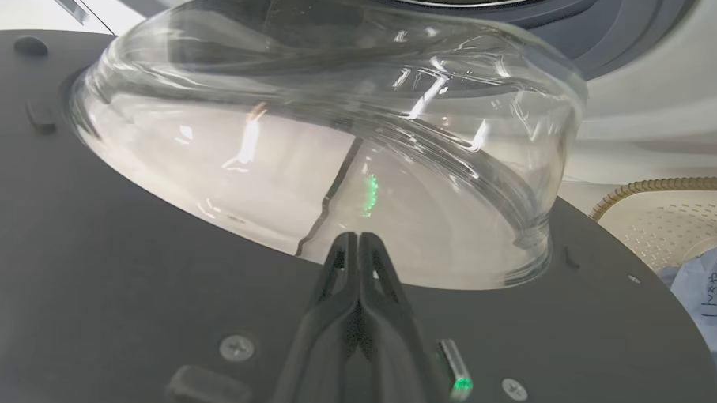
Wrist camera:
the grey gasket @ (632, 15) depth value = 17 cm.
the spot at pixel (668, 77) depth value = 22 cm.
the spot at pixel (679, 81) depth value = 22 cm.
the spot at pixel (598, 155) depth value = 39 cm.
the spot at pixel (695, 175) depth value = 34 cm.
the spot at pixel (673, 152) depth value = 32 cm.
